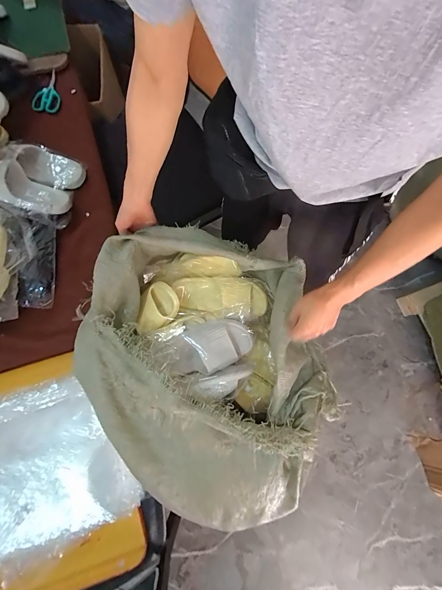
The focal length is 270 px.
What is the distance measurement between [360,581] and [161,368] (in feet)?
4.599

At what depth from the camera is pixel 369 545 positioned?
115.9cm

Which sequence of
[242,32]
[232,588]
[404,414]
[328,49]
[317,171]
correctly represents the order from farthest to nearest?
[404,414], [232,588], [317,171], [242,32], [328,49]

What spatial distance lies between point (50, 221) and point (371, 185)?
0.785m

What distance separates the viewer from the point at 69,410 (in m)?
0.651

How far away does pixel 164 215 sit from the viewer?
2.097 feet

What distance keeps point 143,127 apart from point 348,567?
1.701m

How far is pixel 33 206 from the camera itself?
2.292 feet

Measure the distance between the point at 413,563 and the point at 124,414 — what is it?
151.3 centimetres

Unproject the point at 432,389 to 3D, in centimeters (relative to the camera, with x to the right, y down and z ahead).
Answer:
(102.7, 45.5, 129.9)

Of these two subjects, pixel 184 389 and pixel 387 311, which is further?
pixel 387 311

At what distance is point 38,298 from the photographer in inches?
28.07

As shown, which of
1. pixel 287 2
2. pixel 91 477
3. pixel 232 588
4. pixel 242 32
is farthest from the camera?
pixel 232 588

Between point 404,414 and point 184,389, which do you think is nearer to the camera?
point 184,389

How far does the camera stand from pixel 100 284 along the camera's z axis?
0.575 meters

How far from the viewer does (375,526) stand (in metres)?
1.188

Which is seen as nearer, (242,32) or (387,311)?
(242,32)

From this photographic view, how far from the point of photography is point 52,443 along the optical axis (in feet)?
2.127

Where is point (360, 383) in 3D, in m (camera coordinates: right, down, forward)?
(0.625, 0.397, 1.204)

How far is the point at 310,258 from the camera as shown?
64.4 cm

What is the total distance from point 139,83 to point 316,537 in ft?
5.235

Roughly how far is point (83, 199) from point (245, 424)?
29.99 inches

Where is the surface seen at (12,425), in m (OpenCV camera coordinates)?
(-0.489, 0.306, 0.629)
